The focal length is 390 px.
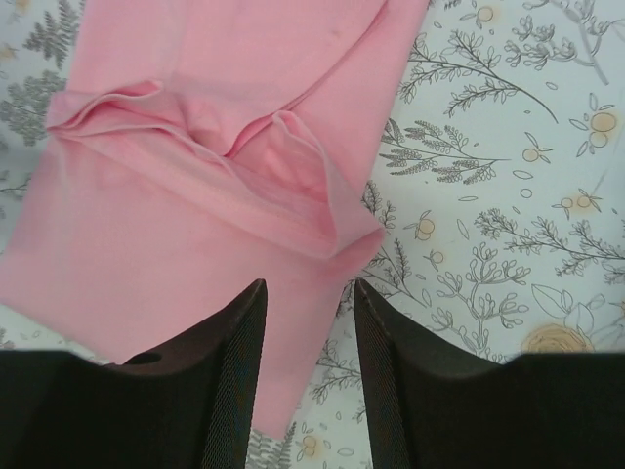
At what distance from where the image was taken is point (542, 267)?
0.225 metres

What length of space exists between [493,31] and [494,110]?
48mm

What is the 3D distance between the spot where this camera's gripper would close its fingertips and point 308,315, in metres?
0.109

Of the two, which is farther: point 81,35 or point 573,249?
point 81,35

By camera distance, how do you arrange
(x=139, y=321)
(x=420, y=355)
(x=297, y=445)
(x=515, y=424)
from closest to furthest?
(x=515, y=424) → (x=420, y=355) → (x=297, y=445) → (x=139, y=321)

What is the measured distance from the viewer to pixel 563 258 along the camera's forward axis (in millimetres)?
223

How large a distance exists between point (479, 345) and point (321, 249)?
113 millimetres

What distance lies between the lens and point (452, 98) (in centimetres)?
23.4

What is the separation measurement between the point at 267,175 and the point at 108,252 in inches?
5.27

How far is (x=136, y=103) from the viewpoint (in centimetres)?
23.2

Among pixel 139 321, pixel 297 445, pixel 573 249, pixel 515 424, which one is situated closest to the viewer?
pixel 515 424

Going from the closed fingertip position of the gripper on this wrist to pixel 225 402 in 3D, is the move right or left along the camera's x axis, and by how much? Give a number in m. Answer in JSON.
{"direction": "left", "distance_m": 0.017}

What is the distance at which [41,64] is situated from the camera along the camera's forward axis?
0.290 meters

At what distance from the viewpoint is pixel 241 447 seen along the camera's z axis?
99 mm

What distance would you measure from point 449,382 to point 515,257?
21.3 cm

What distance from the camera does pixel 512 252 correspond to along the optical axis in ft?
0.750

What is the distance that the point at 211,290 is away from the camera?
26.6 cm

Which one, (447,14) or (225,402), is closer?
(225,402)

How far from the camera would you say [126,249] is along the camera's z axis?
0.913 feet

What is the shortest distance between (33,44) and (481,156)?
337mm

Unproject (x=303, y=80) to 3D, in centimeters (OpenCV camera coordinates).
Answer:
(-0.6, -10.3, 24.9)

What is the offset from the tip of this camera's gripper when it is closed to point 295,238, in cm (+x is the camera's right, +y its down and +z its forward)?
(-0.9, -1.9, 8.5)

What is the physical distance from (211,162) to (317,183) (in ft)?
0.225

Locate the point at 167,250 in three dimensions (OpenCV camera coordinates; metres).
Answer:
(-0.103, 0.008, 0.272)

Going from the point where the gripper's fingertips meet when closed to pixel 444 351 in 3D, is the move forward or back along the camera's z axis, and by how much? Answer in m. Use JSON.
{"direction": "back", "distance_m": 0.069}

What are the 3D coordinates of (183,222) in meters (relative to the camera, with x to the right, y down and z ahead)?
(-0.091, -0.012, 0.269)
